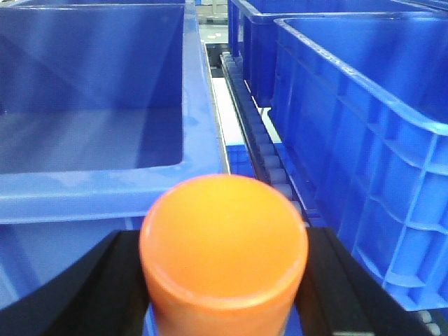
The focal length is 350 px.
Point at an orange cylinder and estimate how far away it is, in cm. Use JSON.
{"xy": [225, 238], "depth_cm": 9.0}
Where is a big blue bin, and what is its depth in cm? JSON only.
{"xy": [108, 124], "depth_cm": 54.2}
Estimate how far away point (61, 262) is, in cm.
17.4
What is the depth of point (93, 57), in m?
0.540
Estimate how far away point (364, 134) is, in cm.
27.6
